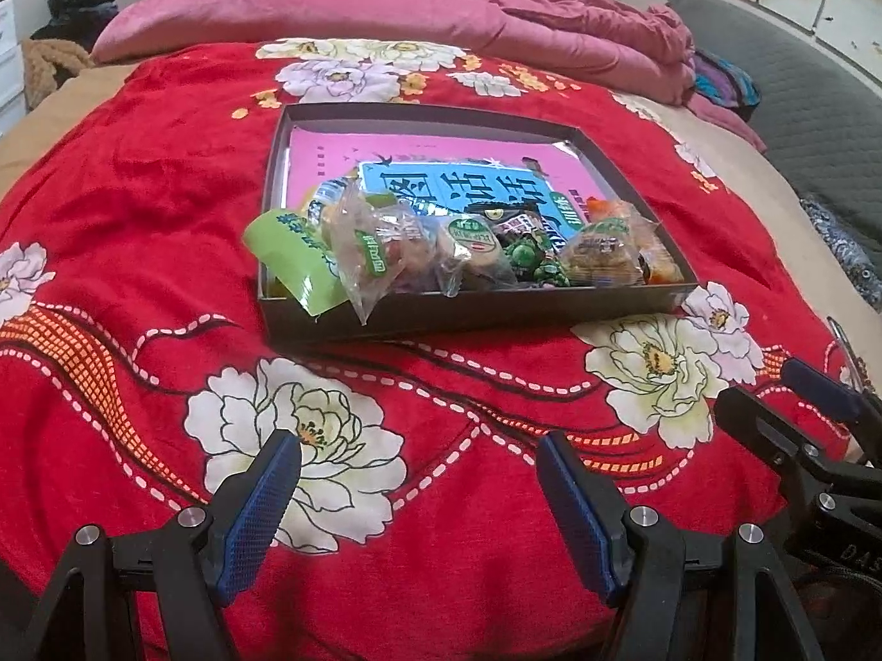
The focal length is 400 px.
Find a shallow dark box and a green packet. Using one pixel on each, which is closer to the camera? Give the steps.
Shallow dark box: at (469, 316), depth ≈ 21.3 cm
Green packet: at (296, 258), depth ≈ 18.0 cm
Compare the depths: 18.0 < 21.3
Answer: green packet
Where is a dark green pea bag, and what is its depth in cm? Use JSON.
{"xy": [533, 262], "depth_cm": 21.7}
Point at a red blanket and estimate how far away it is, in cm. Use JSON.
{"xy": [110, 214], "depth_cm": 22.3}
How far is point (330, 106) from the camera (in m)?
0.307
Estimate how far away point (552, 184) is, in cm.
33.5
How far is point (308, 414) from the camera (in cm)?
17.5
